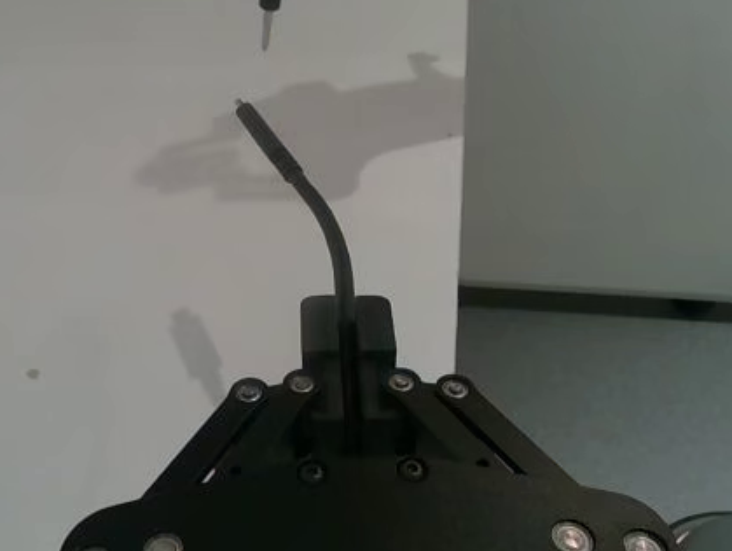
Between pixel x=338, y=476 and pixel x=538, y=383, the more distant from the lens is pixel x=538, y=383.
Pixel x=42, y=497 has a depth from the camera of 10.3 inches.
Along the camera's viewing axis, pixel x=130, y=536 is 4.0 inches out.
From the viewpoint of this photo, pixel x=311, y=55 is 17.3 inches away.
